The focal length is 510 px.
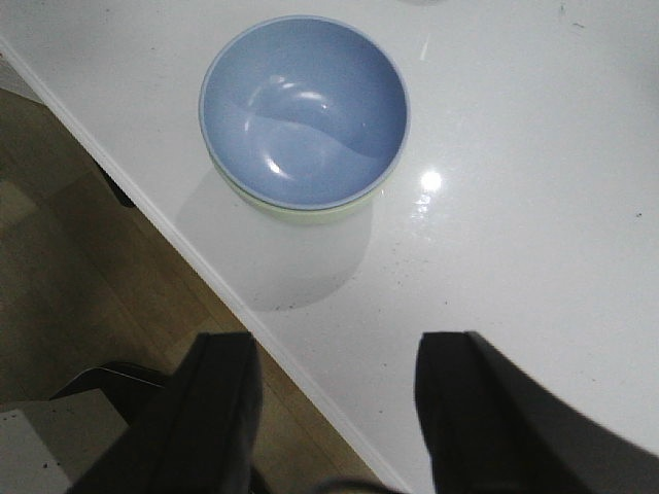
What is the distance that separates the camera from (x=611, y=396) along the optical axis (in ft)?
1.093

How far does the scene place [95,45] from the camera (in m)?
0.434

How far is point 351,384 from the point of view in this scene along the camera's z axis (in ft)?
1.081

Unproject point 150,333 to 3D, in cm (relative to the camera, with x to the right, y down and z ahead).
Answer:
(-37.6, 21.2, 109.2)

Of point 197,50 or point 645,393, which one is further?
point 197,50

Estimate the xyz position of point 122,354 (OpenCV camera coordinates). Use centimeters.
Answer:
(-42.9, 25.1, 107.2)

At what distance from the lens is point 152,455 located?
0.074 metres

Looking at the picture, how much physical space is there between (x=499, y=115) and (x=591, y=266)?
14.2 cm

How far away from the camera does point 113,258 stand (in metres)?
1.155

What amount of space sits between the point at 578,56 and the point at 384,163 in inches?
9.62

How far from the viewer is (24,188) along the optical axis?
1216mm

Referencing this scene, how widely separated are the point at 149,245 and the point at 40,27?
2.543ft

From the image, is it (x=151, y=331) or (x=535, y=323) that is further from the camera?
(x=151, y=331)

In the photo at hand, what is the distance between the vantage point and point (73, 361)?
106.1 centimetres

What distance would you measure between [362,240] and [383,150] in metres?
0.067

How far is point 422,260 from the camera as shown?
14.45 inches

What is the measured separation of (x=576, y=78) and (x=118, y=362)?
3.139 feet

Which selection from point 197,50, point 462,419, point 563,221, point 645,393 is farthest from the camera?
point 197,50

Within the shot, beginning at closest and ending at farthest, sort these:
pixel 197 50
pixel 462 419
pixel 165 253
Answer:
pixel 462 419 → pixel 197 50 → pixel 165 253

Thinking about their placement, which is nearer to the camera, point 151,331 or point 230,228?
point 230,228

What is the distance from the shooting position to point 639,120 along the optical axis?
1.408 feet

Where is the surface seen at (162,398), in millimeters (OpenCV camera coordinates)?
(-28, 28, 86)

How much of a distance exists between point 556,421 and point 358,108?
32.2cm
